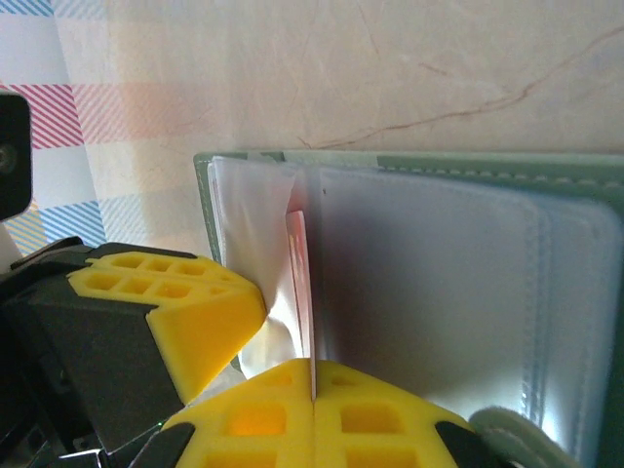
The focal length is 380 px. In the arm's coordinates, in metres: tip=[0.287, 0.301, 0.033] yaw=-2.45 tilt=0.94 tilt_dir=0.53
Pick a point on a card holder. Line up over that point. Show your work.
Card holder: pixel (438, 166)
Where the gripper would land: (366, 352)
Offset right in the picture ≈ 0.014 m
Offset up in the picture ≈ 0.051 m
Picture right, in the arm's axes = (cos(yaw), sin(yaw)) = (cos(-2.45), sin(-2.45)) = (-0.770, -0.638)
Picture up, in the arm's axes = (-sin(yaw), cos(yaw)) = (0.638, -0.770)
Move = offset right * picture right + offset up * picture up = 0.014 * (-0.770, -0.638) + 0.051 * (0.638, -0.770) = (0.022, -0.048) m
Goal = tip + move = (0.287, 0.301) + (0.022, -0.048) = (0.309, 0.253) m
Distance to move = sqrt(0.022^2 + (-0.048)^2) = 0.053 m
Lined up already (within 0.02 m)? 0.053 >= 0.02, so no
